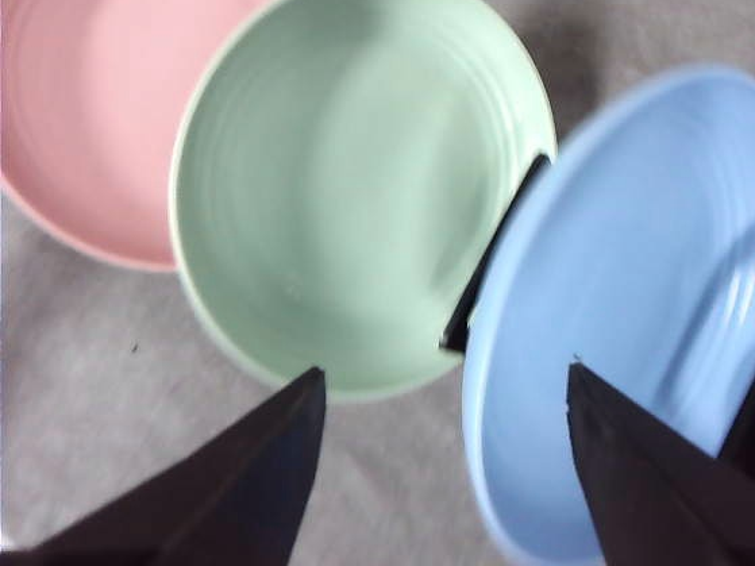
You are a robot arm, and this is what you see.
[request] At what distance from the camera does the pink plate at [122, 6] appear in cm? Return JSON.
[reply] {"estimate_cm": 33.5}
[request] Can you tell me how I should move the hand, sideways, vertically and forward or back, to get to the green plate at [365, 130] in cm? Return JSON. Use signs: + is right and up and forward.
[reply] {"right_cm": -3.8, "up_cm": 1.5, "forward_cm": 19.2}
[request] Along the approach vector, what's the offset from the TCP to the blue plate at [646, 254] in cm? Return JSON.
[reply] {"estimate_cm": 13.1}
[request] Report the horizontal and vertical correction that brings the gripper in line with the pink plate at [122, 6]. Use cm. Return JSON. Count right and up as positive.
[reply] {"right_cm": -17.6, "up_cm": 7.0}
